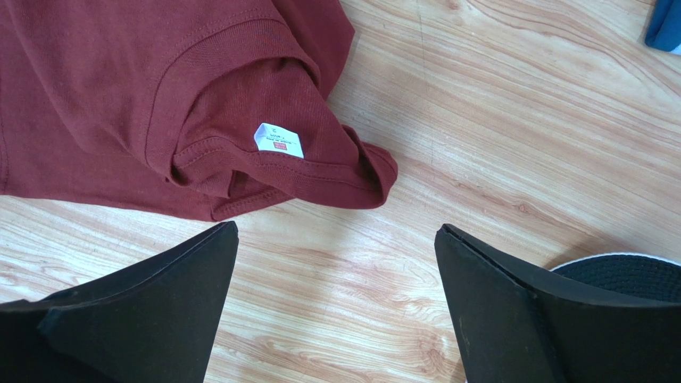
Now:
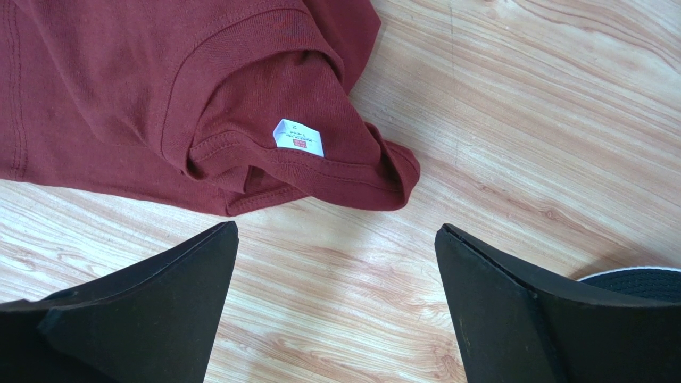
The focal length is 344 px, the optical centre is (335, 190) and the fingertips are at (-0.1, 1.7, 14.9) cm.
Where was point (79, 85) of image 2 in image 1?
[61, 97]
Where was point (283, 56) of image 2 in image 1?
[262, 63]
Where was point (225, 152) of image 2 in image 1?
[208, 158]
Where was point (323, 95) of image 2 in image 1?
[300, 99]
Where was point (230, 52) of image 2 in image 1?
[211, 61]
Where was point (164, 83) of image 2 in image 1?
[147, 93]
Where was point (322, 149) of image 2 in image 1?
[301, 151]
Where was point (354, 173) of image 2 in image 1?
[333, 173]
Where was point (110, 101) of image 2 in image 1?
[93, 111]
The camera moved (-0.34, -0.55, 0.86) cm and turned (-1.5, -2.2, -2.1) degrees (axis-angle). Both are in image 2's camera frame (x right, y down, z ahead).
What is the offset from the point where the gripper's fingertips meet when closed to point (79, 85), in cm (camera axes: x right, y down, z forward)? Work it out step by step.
Same point in image 1: (61, 97)
Lens distortion: small
With the camera's turn undone = (61, 97) rotated by (1.5, 2.2, 2.1) degrees = (84, 81)
Disparity in x = 84 - 79 = 5 px, too small to triangulate
Depth by eye ≈ 20.9 cm
Right of the camera ≈ -15.8 cm
Down from the camera ≈ -6.4 cm
Offset = (right, down, depth) - fingertips = (-15.8, -6.4, 20.9) - (-0.1, 1.7, 14.9) = (-15.7, -8.1, 6.0) cm
Between the fingers? no
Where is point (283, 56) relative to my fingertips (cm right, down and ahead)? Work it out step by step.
Same point in image 1: (262, 63)
Lens distortion: small
With the camera's turn undone = (262, 63) rotated by (1.5, 2.2, 2.1) degrees = (280, 51)
Disparity in y = 51 - 56 = -5 px, too small to triangulate
Depth by eye ≈ 18.6 cm
Right of the camera = (x - centre x) × depth / focal length = (283 - 335) × 18.6 / 344 = -2.8 cm
Down from the camera = (y - centre y) × depth / focal length = (56 - 190) × 18.6 / 344 = -7.2 cm
Offset = (right, down, depth) - fingertips = (-2.8, -7.2, 18.6) - (-0.1, 1.7, 14.9) = (-2.7, -8.9, 3.7) cm
Between the fingers? no
